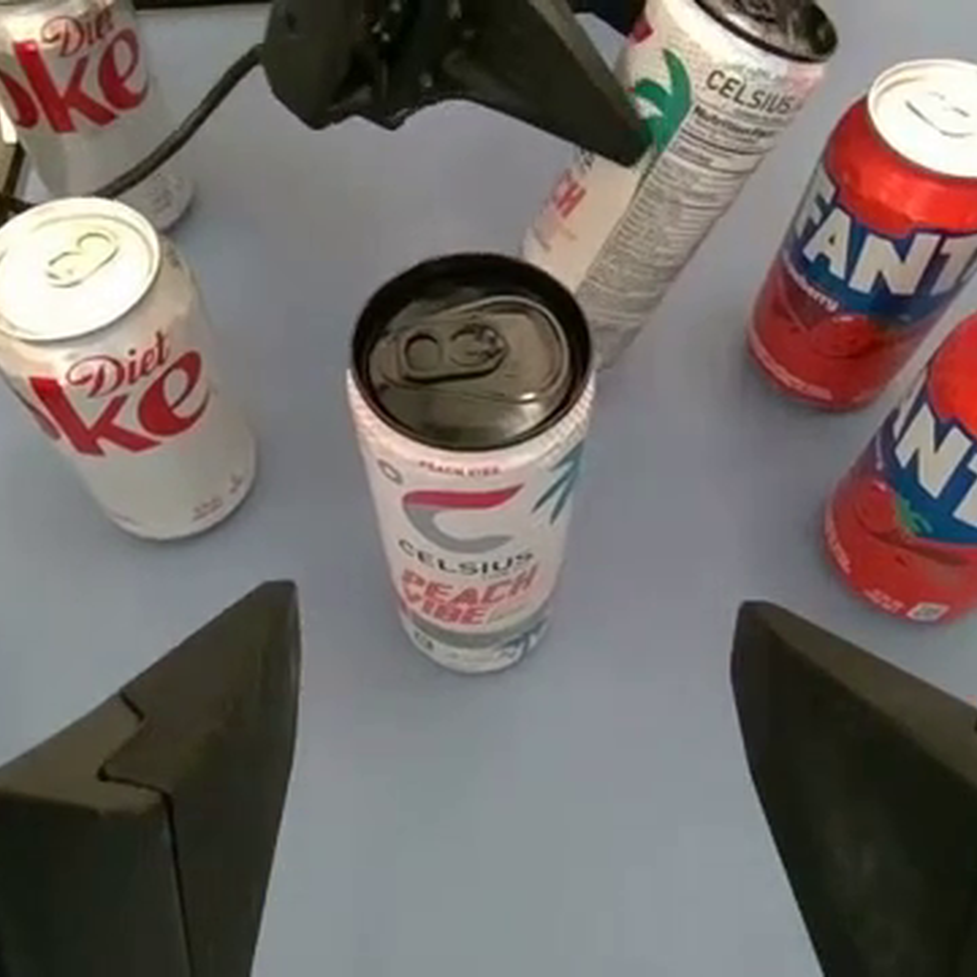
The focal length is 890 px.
From the end effector fingertips to the black-topped can at (473,381) it is 9.5 cm.
Per the wrist feed, pointing the jaws at the silver can at (93,316) needs a move up.
Relative to the jaws, the side-to-side position of the silver can at (93,316) is 11.2 cm to the left.
The along-axis distance from the fingertips to the silver can at (93,316) works out to 15.7 cm.
